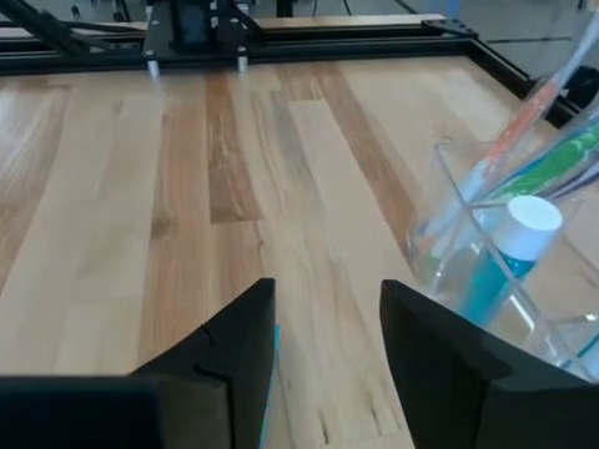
How deep is the upright teal tube near (503, 270) relative to the fingertips, in the gripper's pointing direction? I need it in cm. Number only.
=> 6.8
Which way, and how far, should the hand shift sideways to be centered on the upright teal tube near (503, 270)? I need it in cm. Number only. Count left as positive.
=> -8.6
